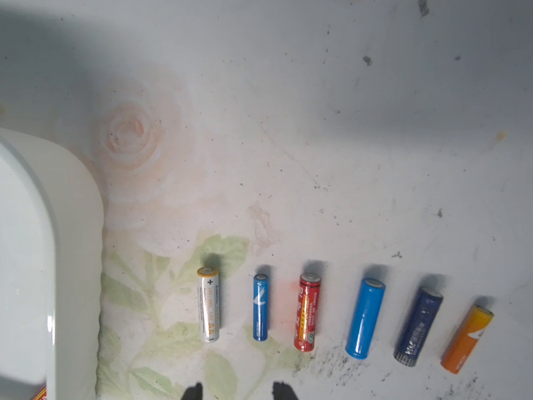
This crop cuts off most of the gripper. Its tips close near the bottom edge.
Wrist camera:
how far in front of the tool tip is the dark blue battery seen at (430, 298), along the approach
Close to 7.8cm.
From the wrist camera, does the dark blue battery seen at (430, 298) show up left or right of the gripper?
Hmm, right.
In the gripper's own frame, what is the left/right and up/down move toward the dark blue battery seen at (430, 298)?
Go 11.9cm to the right and 2.5cm down.
